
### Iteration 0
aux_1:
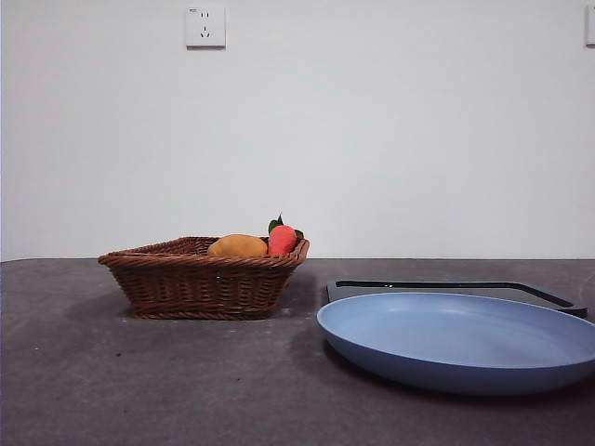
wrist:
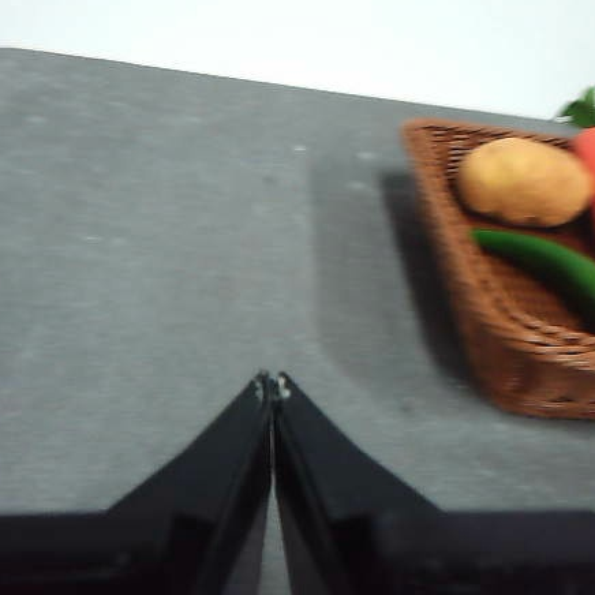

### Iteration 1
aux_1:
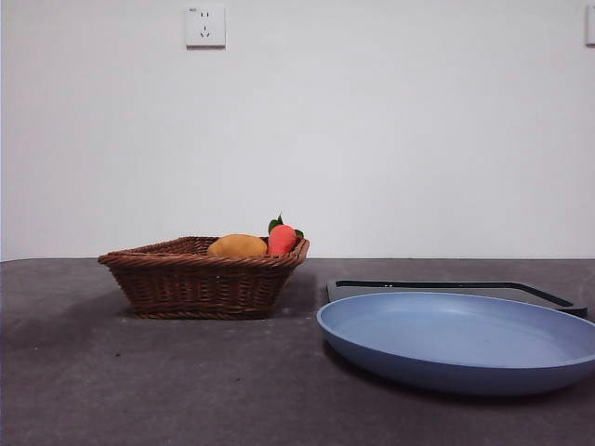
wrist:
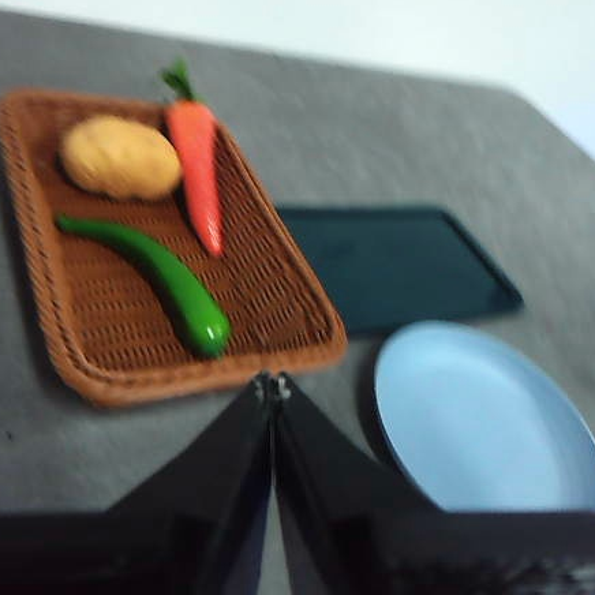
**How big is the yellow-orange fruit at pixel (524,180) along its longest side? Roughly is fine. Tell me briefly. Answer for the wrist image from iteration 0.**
4 inches.

